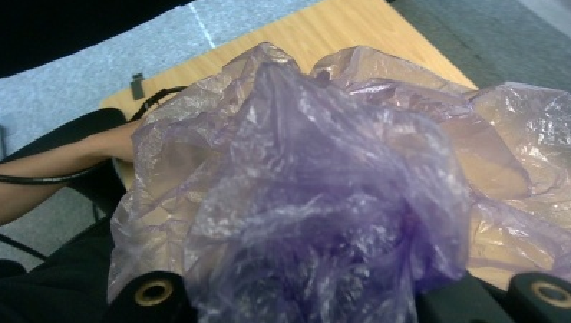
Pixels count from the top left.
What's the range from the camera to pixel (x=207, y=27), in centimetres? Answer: Depth: 152.8 centimetres.
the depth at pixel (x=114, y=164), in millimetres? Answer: I'd estimate 537 millimetres.
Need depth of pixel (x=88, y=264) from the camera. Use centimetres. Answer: Looks like 44.5 centimetres.
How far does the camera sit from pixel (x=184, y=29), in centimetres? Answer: About 153.0 centimetres from the camera.
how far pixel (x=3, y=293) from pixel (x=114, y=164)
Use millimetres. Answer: I'd say 230 millimetres.
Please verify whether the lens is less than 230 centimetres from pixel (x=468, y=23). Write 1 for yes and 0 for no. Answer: 1
